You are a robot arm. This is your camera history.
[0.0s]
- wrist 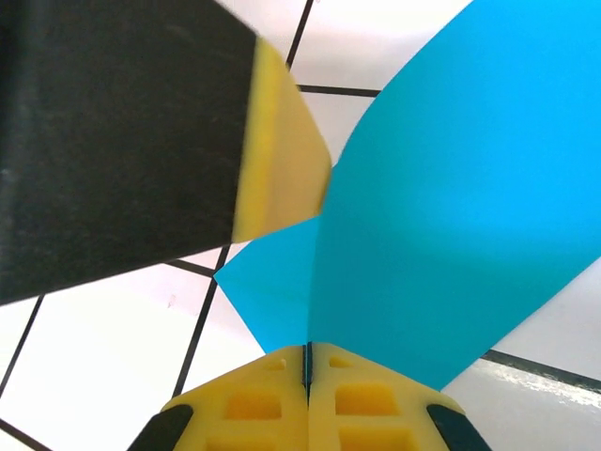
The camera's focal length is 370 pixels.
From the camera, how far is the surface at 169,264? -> Around 18.1 cm.
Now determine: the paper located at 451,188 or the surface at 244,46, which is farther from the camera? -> The more distant is the paper located at 451,188.
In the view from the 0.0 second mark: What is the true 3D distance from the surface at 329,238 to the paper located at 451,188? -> 5.3 cm or so.
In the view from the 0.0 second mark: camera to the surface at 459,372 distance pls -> 13.1 cm, roughly.
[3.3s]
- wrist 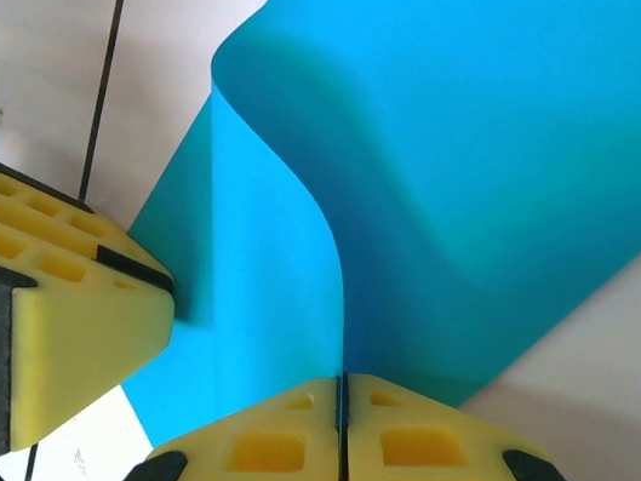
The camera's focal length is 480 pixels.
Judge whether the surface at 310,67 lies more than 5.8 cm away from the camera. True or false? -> true
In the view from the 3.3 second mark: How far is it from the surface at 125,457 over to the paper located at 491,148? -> Somewhere around 13.7 cm.
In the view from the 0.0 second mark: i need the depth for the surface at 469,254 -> Maybe 14.0 cm.
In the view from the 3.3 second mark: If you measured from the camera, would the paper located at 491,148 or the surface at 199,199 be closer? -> I'd say the paper located at 491,148.
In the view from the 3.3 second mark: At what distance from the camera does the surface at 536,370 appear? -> That's 8.4 cm.
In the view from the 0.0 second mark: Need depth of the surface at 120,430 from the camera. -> Roughly 16.4 cm.
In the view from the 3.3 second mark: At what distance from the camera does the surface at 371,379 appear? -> Its depth is about 8.6 cm.
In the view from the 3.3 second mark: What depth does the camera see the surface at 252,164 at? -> Looks like 10.9 cm.
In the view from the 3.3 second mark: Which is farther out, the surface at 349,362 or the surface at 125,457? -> The farther one is the surface at 125,457.
